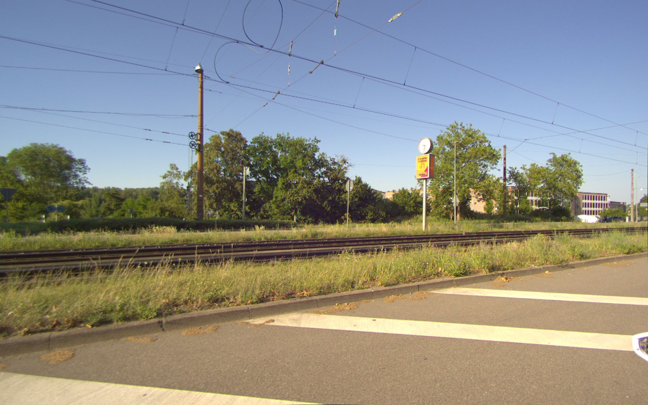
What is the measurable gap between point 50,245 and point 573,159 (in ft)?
227

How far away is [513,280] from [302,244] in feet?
22.4

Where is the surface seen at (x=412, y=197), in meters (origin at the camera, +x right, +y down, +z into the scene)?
(13.95, -1.20, 53.79)

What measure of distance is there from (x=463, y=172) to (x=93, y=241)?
45.9 meters

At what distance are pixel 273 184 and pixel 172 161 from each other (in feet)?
61.9

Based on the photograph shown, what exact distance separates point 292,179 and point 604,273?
1642 inches

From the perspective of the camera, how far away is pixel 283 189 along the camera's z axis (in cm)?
4163

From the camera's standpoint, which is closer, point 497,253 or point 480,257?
point 480,257

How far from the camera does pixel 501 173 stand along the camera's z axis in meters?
52.4

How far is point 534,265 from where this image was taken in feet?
25.6

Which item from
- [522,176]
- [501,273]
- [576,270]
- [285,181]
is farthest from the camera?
[522,176]

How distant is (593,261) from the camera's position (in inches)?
362

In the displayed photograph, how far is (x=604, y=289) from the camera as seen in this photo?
6.10 metres

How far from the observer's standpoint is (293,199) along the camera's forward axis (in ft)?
132

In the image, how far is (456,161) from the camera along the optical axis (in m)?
48.1

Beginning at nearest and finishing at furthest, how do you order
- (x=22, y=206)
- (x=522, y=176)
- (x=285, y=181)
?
(x=285, y=181) < (x=522, y=176) < (x=22, y=206)

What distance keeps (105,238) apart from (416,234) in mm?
13181

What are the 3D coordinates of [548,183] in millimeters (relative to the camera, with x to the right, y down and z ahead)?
(37558, -3445, 56168)

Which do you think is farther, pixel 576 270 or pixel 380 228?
pixel 380 228

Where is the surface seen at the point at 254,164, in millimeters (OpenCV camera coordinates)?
(-9646, -5244, 44779)

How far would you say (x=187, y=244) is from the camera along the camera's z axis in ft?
38.3

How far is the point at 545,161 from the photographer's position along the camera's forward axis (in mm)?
59201

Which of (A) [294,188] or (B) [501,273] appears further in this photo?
(A) [294,188]
